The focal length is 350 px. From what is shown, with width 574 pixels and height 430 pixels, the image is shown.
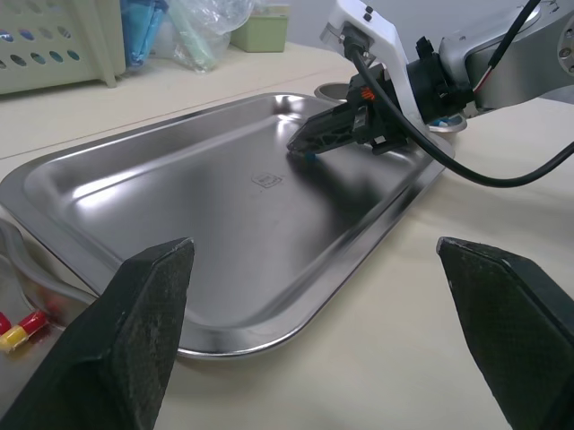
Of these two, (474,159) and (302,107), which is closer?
(474,159)

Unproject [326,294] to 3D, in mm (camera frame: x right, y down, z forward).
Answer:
(17, 35, 157)

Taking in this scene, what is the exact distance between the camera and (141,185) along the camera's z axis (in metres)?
0.258

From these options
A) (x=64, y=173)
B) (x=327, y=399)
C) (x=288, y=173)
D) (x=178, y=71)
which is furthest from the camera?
(x=178, y=71)

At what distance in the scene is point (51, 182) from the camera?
223mm

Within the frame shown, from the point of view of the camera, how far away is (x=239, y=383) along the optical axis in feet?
0.462

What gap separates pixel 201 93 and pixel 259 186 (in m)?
0.241

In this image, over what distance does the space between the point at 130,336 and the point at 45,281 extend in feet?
0.375

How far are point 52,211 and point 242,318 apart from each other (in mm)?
134

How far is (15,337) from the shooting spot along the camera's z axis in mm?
143

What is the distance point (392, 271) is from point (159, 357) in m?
0.156

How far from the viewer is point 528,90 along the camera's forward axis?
0.727 ft

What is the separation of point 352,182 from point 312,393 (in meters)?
0.182

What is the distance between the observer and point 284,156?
31.9 centimetres

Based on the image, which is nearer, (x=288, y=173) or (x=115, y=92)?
(x=288, y=173)

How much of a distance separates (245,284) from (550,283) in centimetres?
14.0

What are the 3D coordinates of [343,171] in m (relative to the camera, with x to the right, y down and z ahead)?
(0.046, -0.037, 0.301)

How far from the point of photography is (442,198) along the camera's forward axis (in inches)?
10.87

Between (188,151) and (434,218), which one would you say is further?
(188,151)

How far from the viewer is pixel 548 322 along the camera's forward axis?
0.199ft

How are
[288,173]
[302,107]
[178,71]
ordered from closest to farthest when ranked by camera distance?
[288,173]
[302,107]
[178,71]

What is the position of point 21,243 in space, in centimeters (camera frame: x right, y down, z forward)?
(-12.7, 1.4, 16.6)

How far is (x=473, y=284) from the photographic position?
0.275 ft
